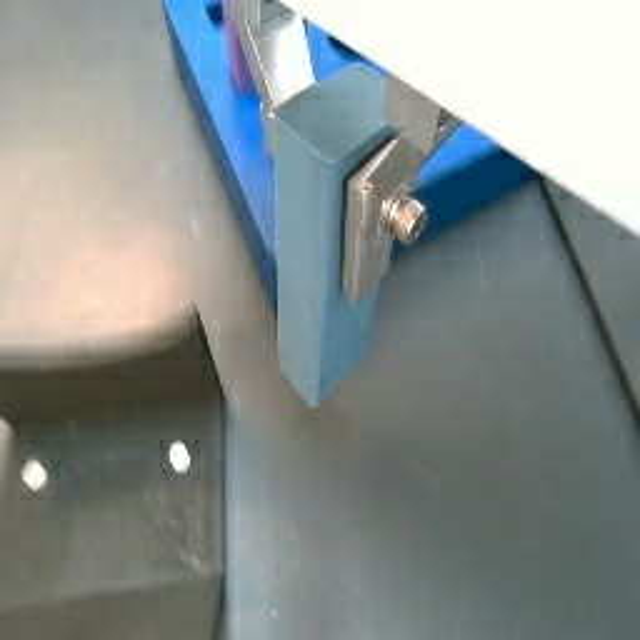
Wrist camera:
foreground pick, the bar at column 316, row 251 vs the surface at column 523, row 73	The surface at column 523, row 73.
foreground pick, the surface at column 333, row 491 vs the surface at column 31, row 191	The surface at column 333, row 491.
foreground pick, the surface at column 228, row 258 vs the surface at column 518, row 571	The surface at column 518, row 571.
